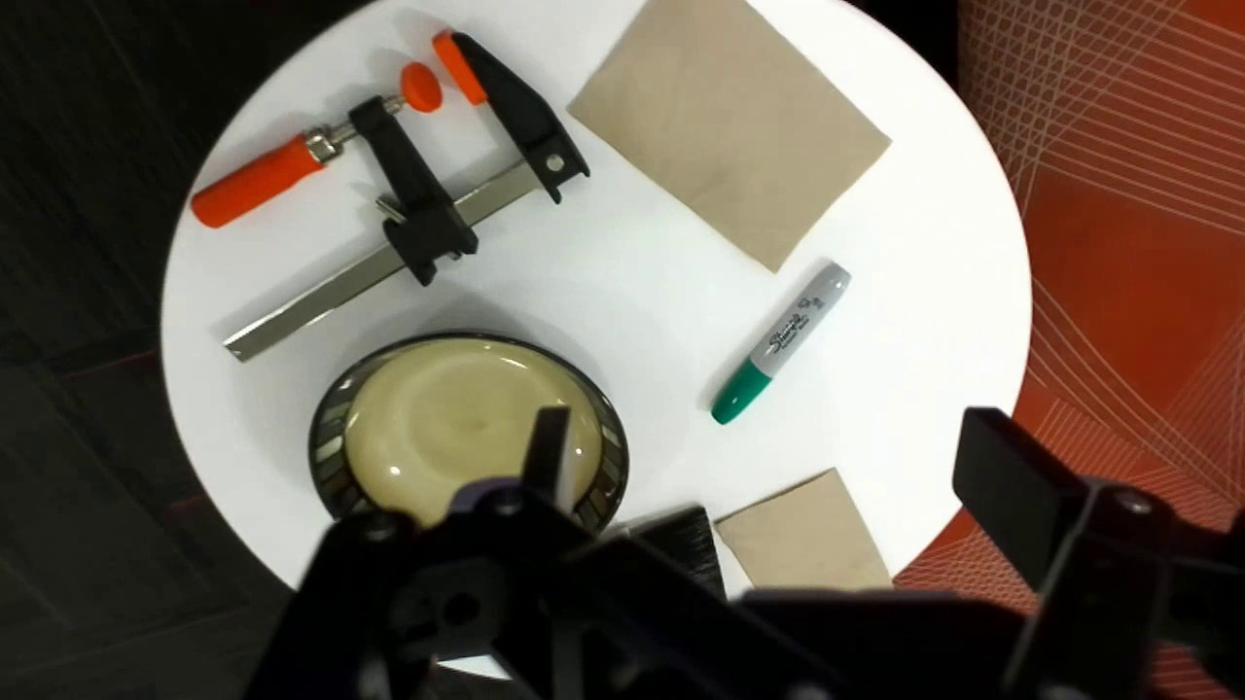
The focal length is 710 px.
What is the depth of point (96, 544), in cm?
150.7
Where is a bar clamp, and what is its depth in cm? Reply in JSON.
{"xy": [429, 228], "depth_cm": 41.8}
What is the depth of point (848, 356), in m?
0.506
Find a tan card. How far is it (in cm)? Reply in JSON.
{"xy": [729, 127], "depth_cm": 42.0}
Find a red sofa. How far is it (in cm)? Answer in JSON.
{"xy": [1119, 272], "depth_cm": 77.7}
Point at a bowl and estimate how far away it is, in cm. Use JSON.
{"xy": [456, 407], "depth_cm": 48.8}
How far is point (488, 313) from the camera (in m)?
0.468
